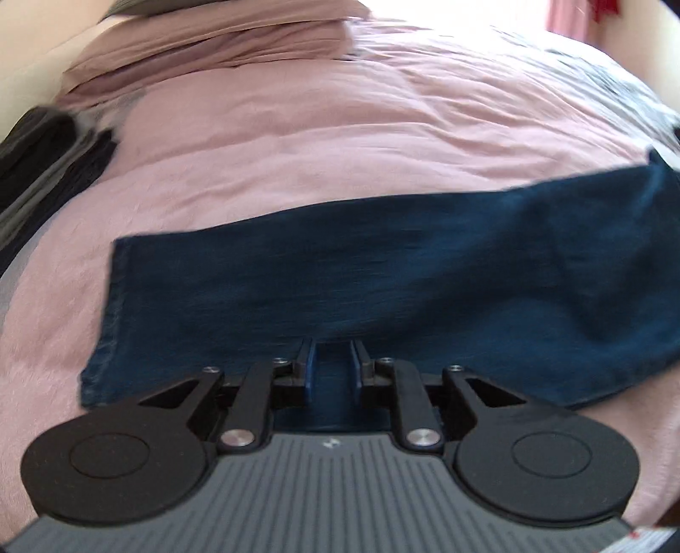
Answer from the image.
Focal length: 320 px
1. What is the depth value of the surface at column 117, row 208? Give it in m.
about 0.272 m
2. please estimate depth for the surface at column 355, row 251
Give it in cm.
about 19.4 cm
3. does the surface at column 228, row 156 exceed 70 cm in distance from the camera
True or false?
false
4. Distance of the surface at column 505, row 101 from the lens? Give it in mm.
about 394 mm
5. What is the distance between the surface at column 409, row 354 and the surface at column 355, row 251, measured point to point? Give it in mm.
about 71 mm
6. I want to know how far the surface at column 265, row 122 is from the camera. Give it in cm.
about 34.7 cm
